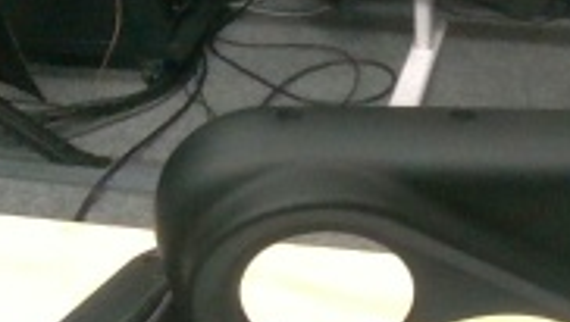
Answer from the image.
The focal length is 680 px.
(1) What's the depth to the spot at pixel (10, 7)? (in feet)
Solution: It's 5.0 feet away.
(2) Quick one: depth of the spot at pixel (23, 304)? (in feet)
Solution: Its depth is about 1.4 feet.
(3) How far is the spot at pixel (424, 132) from where the picture was taken? (in feet)
Solution: Somewhere near 0.2 feet.
(4) Which is further into the scene, the spot at pixel (7, 23) or the spot at pixel (346, 57)?
Solution: Probably the spot at pixel (346, 57).
(5) Can you tell how far the spot at pixel (73, 32) is from the camera? (in feet)
Solution: Maybe 5.1 feet.
(6) Distance of the spot at pixel (145, 20) from the lens? (in feet)
Solution: The spot at pixel (145, 20) sits about 5.1 feet away.
(7) How far are the spot at pixel (145, 20) and the spot at pixel (346, 57) from each other? (in feet)
Solution: It comes to 1.5 feet.
